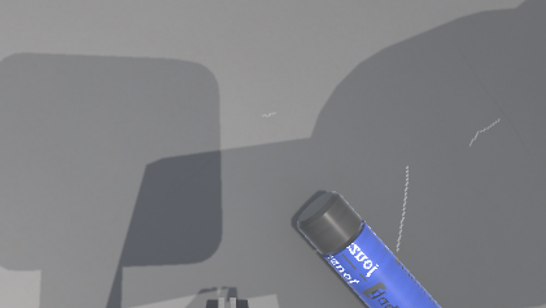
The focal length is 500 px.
Prompt: Would you say the pen at (400, 300) is behind pixel (512, 237), depth-wise, from the camera's view? (yes/no)
Response: No

Prompt: Tell me if pixel (99, 8) is beyond 0.05 m from the camera. (yes/no)
Response: Yes

Prompt: Distance of pixel (310, 173) from the lens? No need to be exact. Tell me briefly.
Response: 0.11 m from the camera.

Prompt: Range to pixel (78, 85)? No need to be exact. Tell me briefly.
Response: Close to 0.10 m.

Prompt: Need depth of pixel (248, 50) from the camera. No need to be exact. Answer in a sentence.
Response: Its depth is about 0.11 m.

